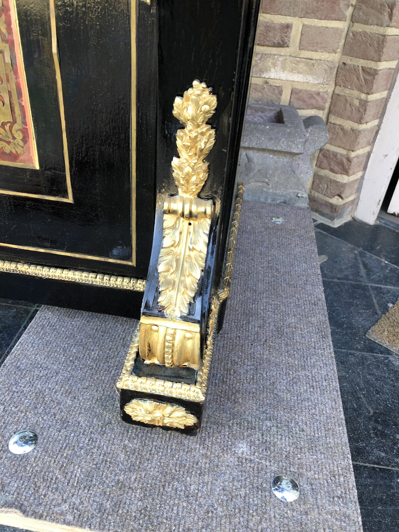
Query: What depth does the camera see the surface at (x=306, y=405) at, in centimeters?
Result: 83.8 cm
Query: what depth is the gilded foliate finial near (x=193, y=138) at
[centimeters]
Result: 65.9 cm
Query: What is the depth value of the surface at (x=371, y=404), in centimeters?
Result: 93.2 cm
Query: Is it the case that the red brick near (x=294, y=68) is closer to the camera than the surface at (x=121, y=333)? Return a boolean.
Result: false
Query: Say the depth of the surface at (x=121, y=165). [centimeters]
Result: 76.8 cm
